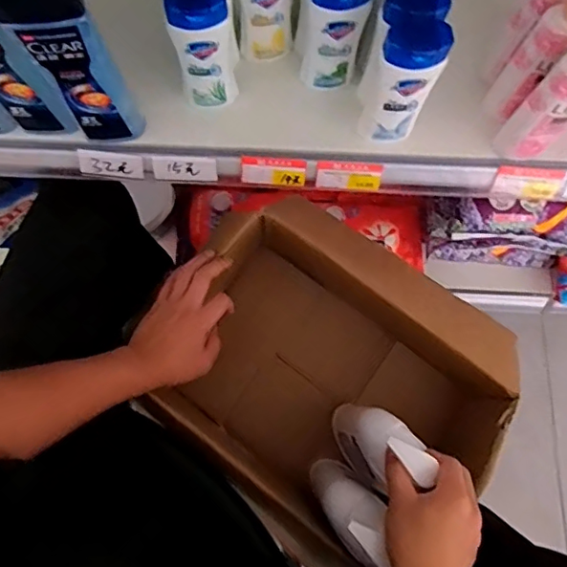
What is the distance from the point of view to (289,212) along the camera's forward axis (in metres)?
0.745

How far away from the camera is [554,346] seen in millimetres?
1348

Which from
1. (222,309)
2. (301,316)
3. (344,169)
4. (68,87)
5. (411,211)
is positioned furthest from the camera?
(411,211)

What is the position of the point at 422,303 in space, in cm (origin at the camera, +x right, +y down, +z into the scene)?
(17.8, 2.3, 71.3)

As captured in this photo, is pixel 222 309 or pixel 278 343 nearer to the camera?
pixel 222 309

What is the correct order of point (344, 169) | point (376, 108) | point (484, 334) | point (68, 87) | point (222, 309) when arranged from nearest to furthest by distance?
1. point (68, 87)
2. point (376, 108)
3. point (344, 169)
4. point (222, 309)
5. point (484, 334)

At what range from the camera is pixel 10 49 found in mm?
414

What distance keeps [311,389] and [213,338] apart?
19.0 cm

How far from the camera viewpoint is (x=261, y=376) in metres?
0.796

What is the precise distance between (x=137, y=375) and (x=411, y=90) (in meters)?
0.388

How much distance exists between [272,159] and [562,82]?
0.899 feet

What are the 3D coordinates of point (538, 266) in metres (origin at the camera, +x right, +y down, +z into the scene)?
(0.456, -0.034, 0.992)

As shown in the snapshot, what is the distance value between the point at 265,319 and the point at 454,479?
346mm

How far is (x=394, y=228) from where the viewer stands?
0.988m

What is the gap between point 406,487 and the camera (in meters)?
0.536

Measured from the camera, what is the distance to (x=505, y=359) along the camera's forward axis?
68.2 centimetres

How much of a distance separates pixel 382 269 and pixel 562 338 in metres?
0.807

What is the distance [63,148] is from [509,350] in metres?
0.580

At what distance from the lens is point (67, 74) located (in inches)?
17.10

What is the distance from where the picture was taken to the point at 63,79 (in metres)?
0.442

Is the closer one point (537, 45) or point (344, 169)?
point (537, 45)

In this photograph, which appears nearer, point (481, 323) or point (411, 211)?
point (481, 323)

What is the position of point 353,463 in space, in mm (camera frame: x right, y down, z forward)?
(86, 221, 711)
